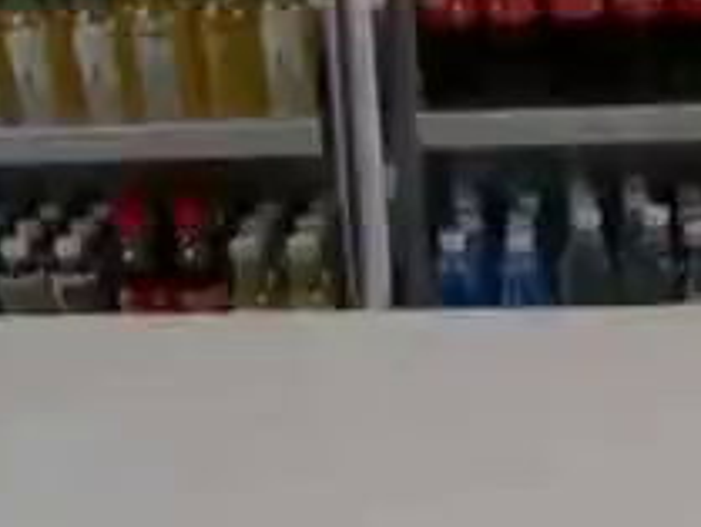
**Question:** So which is further, the point at (142, 132) or the point at (618, 461)?
**Answer:** That would be the point at (142, 132).

**Question:** So which is further, the point at (679, 286) or the point at (605, 481)?
**Answer:** That would be the point at (679, 286).

**Question:** So which is further, the point at (508, 55) or the point at (152, 505)?
**Answer:** That would be the point at (508, 55).

**Question:** Please compute the straight-line distance between the point at (152, 505) and the point at (679, 286).
**Answer:** 0.99 m

**Question:** What depth does the camera see the point at (387, 55) at?
**Answer:** Close to 1.25 m.

**Question:** what is distance between the point at (387, 55) and the point at (605, 481)
**Answer:** It comes to 0.87 m.

